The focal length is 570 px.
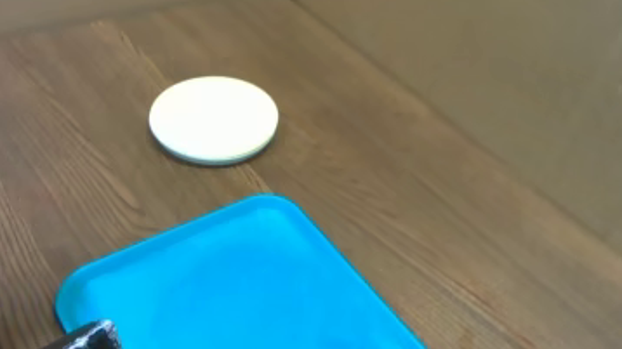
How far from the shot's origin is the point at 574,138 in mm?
827

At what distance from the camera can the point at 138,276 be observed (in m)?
0.688

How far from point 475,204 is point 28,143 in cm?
64.5

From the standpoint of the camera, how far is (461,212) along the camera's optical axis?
2.767 feet

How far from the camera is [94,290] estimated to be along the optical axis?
2.194 feet

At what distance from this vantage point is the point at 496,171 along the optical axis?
3.050 ft

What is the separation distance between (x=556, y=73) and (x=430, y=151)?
0.243 m

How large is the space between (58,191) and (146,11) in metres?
0.495

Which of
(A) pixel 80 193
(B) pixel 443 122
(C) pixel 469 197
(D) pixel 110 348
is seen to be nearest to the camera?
(D) pixel 110 348

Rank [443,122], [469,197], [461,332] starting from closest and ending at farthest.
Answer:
[461,332], [469,197], [443,122]

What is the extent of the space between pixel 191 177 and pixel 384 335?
1.135 ft

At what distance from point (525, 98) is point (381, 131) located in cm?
24.7

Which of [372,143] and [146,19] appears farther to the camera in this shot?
[146,19]

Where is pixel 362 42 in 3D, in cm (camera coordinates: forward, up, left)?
(114.5, 27.2, -10.7)

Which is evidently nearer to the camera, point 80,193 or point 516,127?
point 80,193

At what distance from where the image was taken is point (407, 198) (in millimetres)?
849

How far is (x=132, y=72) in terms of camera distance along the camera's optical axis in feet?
3.211

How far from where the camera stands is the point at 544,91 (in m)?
0.844

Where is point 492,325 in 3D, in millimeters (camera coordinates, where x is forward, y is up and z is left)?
(702, -193, -232)

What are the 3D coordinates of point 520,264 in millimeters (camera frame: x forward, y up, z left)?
(781, -130, -301)

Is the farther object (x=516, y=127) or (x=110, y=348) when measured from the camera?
(x=516, y=127)

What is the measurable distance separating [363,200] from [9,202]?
0.453 meters

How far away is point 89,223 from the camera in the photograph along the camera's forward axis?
29.19 inches
